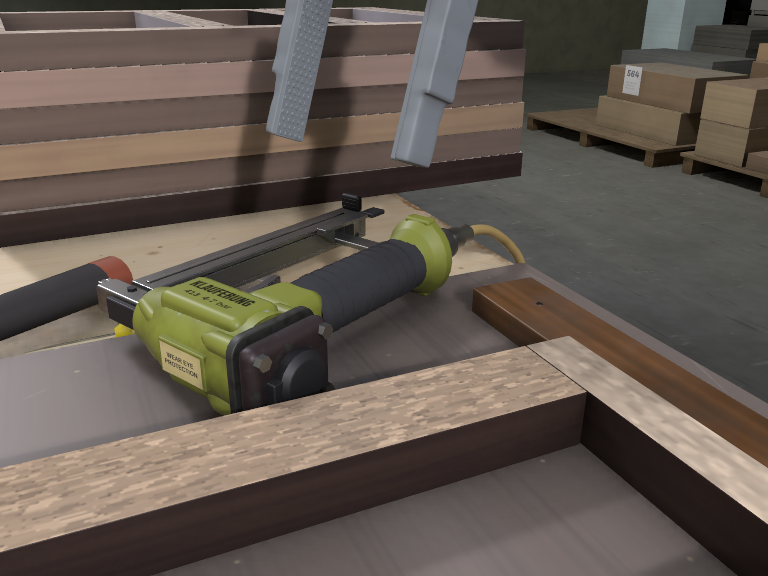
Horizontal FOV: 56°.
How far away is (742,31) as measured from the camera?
17.383 feet

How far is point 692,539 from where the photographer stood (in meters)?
0.288

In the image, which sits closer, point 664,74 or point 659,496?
point 659,496

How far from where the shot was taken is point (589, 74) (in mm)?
8081

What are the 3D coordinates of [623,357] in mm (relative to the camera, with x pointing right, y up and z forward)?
(130, -38, 389)

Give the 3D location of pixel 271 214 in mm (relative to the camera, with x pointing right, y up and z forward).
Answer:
(-116, 76, 734)

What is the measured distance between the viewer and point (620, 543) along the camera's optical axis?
28.6 cm

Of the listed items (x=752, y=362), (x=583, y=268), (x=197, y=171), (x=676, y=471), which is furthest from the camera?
(x=583, y=268)

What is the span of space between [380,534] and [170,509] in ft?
0.275

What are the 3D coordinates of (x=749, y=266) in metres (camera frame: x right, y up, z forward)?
(1.394, 0.082, 2.725)

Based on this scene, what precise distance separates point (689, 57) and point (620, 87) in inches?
38.95

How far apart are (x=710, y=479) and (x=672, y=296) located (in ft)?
7.721

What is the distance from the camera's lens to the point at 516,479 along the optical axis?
32.2cm

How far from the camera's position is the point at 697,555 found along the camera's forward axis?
280mm

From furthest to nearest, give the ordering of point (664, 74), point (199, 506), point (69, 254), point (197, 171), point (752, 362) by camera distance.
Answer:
point (664, 74), point (752, 362), point (197, 171), point (69, 254), point (199, 506)

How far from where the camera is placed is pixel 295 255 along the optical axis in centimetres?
51.1

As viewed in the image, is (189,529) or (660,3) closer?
(189,529)

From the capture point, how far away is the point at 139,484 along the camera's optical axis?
0.271 metres

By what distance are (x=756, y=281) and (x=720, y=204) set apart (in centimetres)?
100.0

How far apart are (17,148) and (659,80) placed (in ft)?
13.933

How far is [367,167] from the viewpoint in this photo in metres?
0.784

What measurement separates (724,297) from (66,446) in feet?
8.191
